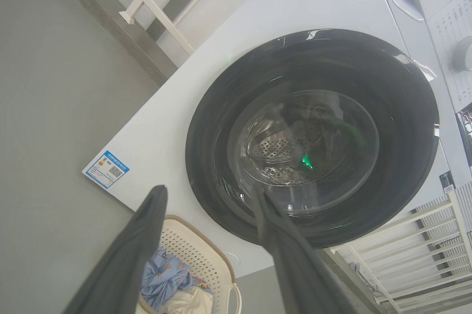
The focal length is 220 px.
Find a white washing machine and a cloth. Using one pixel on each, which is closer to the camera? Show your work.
White washing machine: pixel (308, 107), depth ≈ 42.9 cm
Cloth: pixel (192, 301), depth ≈ 52.8 cm
Comparison: 42.9 < 52.8
Closer: white washing machine
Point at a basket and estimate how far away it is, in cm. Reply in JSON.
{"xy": [185, 242], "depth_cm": 60.2}
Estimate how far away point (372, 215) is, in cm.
48.0
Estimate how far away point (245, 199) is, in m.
0.519
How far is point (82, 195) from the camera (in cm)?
53.6
